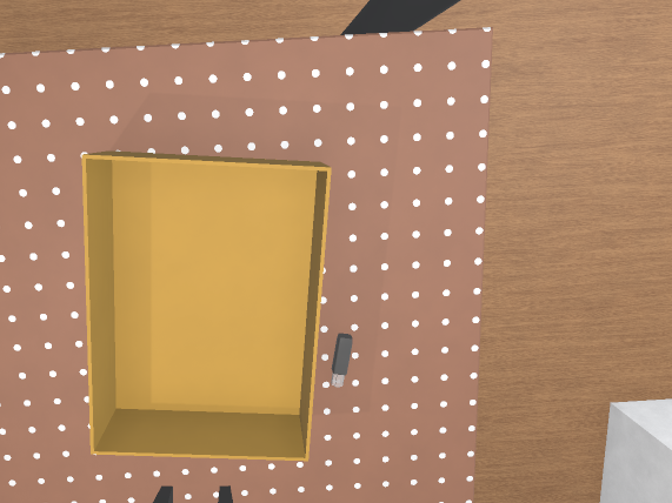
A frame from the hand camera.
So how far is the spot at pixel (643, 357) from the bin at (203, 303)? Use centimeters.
around 154.7 cm

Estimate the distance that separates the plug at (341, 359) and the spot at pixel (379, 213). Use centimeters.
around 15.6 cm

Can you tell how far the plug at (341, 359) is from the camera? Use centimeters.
around 52.4 cm

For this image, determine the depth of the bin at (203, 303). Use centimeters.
around 49.9 cm

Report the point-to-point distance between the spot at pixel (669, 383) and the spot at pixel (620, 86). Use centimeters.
around 90.4 cm

